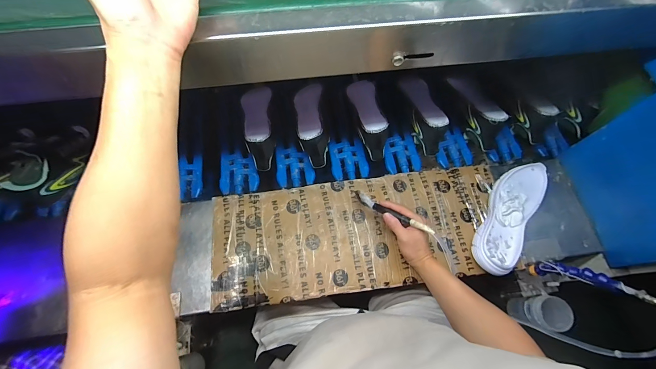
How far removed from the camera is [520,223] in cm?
64.3

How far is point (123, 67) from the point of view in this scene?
271 mm

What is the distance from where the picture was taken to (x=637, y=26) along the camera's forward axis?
492 mm

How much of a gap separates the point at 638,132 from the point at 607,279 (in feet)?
1.201

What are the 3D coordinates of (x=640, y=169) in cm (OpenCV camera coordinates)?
(73.2, -3.5, 67.2)

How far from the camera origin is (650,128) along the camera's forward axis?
61.2 cm

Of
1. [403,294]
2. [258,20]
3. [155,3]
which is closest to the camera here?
[155,3]

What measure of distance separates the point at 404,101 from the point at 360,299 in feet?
1.785

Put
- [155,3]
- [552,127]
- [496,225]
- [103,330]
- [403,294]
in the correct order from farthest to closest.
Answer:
1. [552,127]
2. [403,294]
3. [496,225]
4. [155,3]
5. [103,330]

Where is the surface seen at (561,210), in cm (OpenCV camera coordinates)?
(57.1, 6.4, 70.2)

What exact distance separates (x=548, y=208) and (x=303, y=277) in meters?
0.613

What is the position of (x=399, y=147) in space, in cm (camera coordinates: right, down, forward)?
(19.1, -10.0, 77.1)

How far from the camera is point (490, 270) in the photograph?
0.587 m

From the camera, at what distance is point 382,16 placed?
1.166 ft

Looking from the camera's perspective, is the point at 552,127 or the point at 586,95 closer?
the point at 586,95

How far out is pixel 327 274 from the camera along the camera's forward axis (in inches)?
23.82

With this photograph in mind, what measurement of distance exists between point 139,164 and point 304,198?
409mm

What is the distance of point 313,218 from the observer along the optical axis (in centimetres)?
64.5

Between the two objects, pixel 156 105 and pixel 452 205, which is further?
pixel 452 205

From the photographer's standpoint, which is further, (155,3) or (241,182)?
(241,182)

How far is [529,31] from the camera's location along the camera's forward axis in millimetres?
555

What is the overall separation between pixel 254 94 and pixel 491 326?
2.376 ft

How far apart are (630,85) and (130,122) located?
913 millimetres
